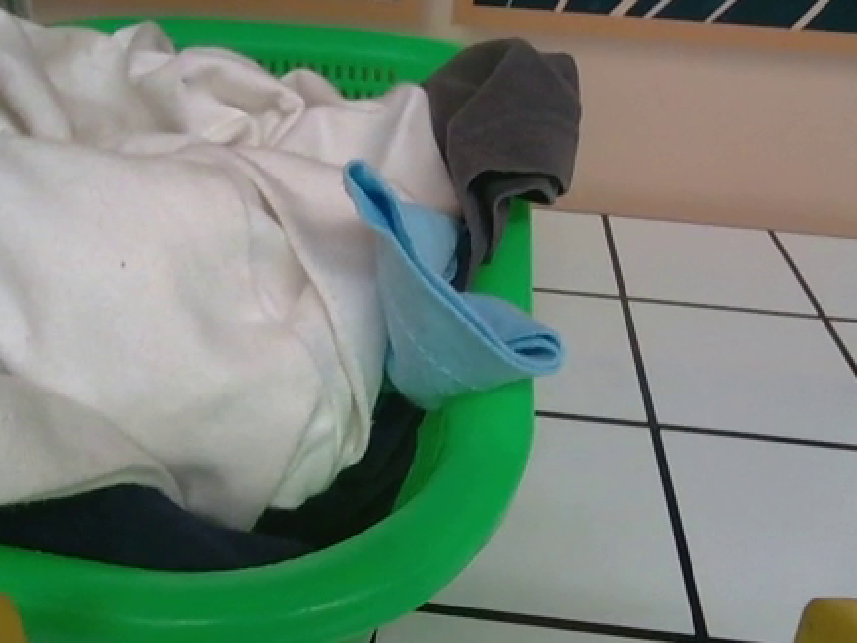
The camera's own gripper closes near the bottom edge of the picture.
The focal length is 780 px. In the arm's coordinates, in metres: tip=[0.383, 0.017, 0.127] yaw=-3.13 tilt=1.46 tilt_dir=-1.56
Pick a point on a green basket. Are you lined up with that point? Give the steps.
Green basket: pixel (420, 545)
Going straight down, the gripper lands: below the image
Gap right in the image ≈ 0.003 m
Gap up in the image ≈ 0.036 m
Image right, in the arm's axes = (cos(yaw), sin(yaw)) = (cos(-3.13), sin(-3.13)) = (-1.000, -0.012)
Image up, in the arm's axes = (-sin(yaw), cos(yaw)) = (0.012, -1.000)
Move = gap right × image right + gap up × image up = 0.003 × (-1.000, -0.012) + 0.036 × (0.012, -1.000) = (-0.003, -0.036) m
New position = tip + move = (0.383, 0.017) + (-0.003, -0.036) = (0.380, -0.019) m
Length of the move = √((-0.003)² + (-0.036)²) = 0.036 m
Lined up (within 0.02 m)? 0.036 ≥ 0.02, so no
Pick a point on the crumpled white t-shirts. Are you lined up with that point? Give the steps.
Crumpled white t-shirts: pixel (26, 308)
Going straight down, the gripper lands: below the image
Gap right in the image ≈ -0.076 m
Gap up in the image ≈ 0.075 m
Image right, in the arm's axes = (cos(yaw), sin(yaw)) = (cos(-3.13), sin(-3.13)) = (-1.000, -0.012)
Image up, in the arm's axes = (-sin(yaw), cos(yaw)) = (0.012, -1.000)
Move = gap right × image right + gap up × image up = -0.076 × (-1.000, -0.012) + 0.075 × (0.012, -1.000) = (0.077, -0.074) m
New position = tip + move = (0.383, 0.017) + (0.077, -0.074) = (0.460, -0.057) m
Length of the move = √(0.077² + (-0.074)²) = 0.107 m
Lined up (within 0.02 m)? 0.107 ≥ 0.02, so no
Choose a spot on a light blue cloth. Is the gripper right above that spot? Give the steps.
Light blue cloth: pixel (450, 318)
Going straight down, the gripper lands: below the image
Gap right in the image ≈ 0.008 m
Gap up in the image ≈ 0.069 m
Image right, in the arm's axes = (cos(yaw), sin(yaw)) = (cos(-3.13), sin(-3.13)) = (-1.000, -0.012)
Image up, in the arm's axes = (-sin(yaw), cos(yaw)) = (0.012, -1.000)
Move = gap right × image right + gap up × image up = 0.008 × (-1.000, -0.012) + 0.069 × (0.012, -1.000) = (-0.007, -0.069) m
New position = tip + move = (0.383, 0.017) + (-0.007, -0.069) = (0.376, -0.052) m
Length of the move = √((-0.007)² + (-0.069)²) = 0.069 m
Lined up (within 0.02 m)? 0.069 ≥ 0.02, so no
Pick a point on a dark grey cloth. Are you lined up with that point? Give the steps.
Dark grey cloth: pixel (509, 121)
Going straight down, the gripper lands: below the image
Gap right in the image ≈ 0.028 m
Gap up in the image ≈ 0.152 m
Image right, in the arm's axes = (cos(yaw), sin(yaw)) = (cos(-3.13), sin(-3.13)) = (-1.000, -0.012)
Image up, in the arm's axes = (-sin(yaw), cos(yaw)) = (0.012, -1.000)
Move = gap right × image right + gap up × image up = 0.028 × (-1.000, -0.012) + 0.152 × (0.012, -1.000) = (-0.026, -0.152) m
New position = tip + move = (0.383, 0.017) + (-0.026, -0.152) = (0.357, -0.135) m
Length of the move = √((-0.026)² + (-0.152)²) = 0.154 m
Lined up (within 0.02 m)? 0.154 ≥ 0.02, so no
